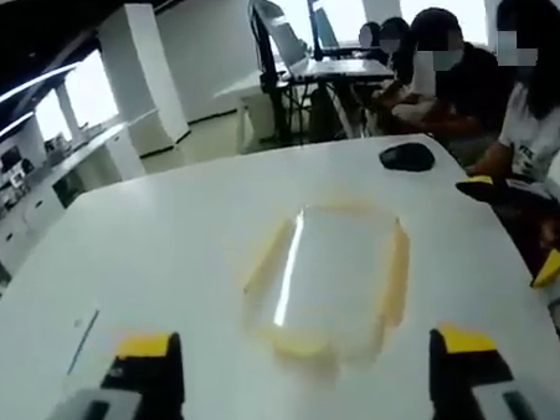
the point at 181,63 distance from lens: 4.09 m
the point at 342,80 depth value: 0.55 m
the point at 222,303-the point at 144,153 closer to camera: the point at 222,303
